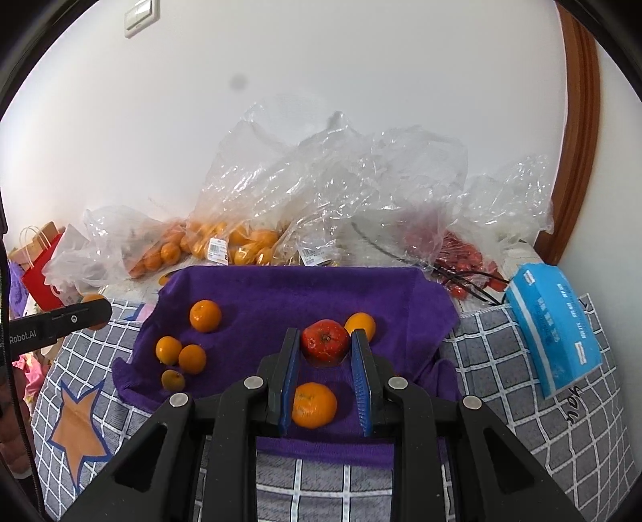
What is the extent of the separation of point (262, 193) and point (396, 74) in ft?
0.894

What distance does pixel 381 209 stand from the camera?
0.859 feet

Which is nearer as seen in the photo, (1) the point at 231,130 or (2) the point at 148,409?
(2) the point at 148,409

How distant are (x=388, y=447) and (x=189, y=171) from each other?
0.498 m

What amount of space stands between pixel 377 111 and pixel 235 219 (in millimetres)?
273

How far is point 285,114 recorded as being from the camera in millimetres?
318

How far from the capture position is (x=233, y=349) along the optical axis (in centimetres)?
26.0

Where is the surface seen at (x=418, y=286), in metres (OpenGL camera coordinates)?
(0.108, -0.015, -0.273)

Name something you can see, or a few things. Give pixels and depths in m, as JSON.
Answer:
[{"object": "red tomato", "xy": [325, 341], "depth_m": 0.110}]

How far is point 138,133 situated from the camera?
32.3cm

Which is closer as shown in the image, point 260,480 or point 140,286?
point 260,480

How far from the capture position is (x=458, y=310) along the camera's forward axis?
27.4cm

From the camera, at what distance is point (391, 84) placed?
0.901ft

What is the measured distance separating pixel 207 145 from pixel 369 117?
0.897 ft

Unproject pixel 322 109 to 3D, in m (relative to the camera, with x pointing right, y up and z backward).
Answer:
(-0.004, 0.244, -0.312)

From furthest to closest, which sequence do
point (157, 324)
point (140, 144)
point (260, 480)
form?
point (140, 144), point (157, 324), point (260, 480)

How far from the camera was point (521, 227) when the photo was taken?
0.996 ft

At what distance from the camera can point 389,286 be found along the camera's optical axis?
0.950ft
